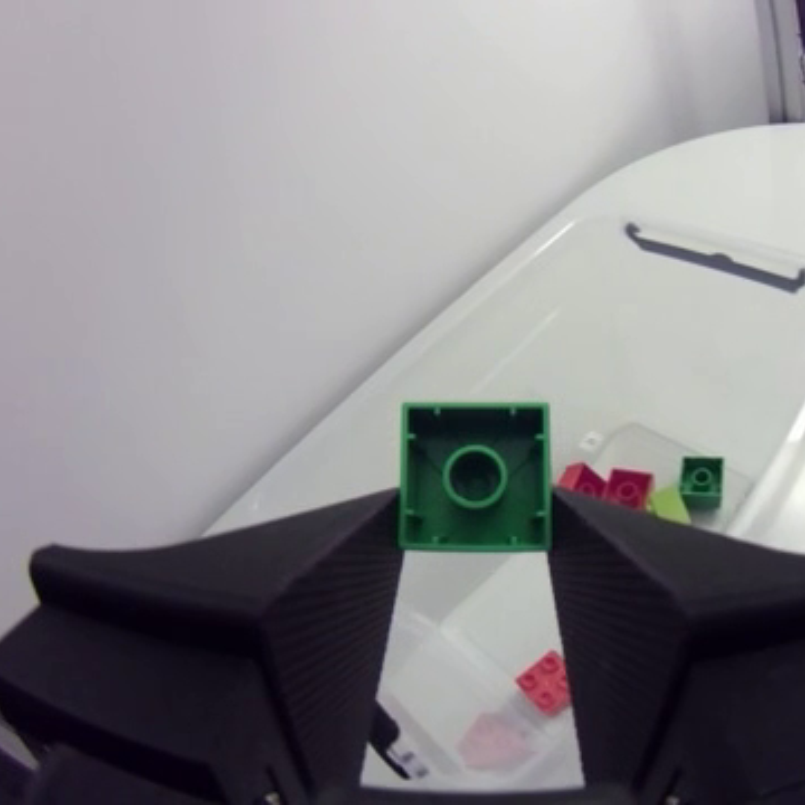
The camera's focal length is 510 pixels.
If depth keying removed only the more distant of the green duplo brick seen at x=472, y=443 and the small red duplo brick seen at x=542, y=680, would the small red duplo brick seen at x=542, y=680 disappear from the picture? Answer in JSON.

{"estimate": "yes"}

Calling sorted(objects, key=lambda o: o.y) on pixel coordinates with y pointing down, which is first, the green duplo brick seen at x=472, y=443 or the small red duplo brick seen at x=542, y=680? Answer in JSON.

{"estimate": "the green duplo brick"}

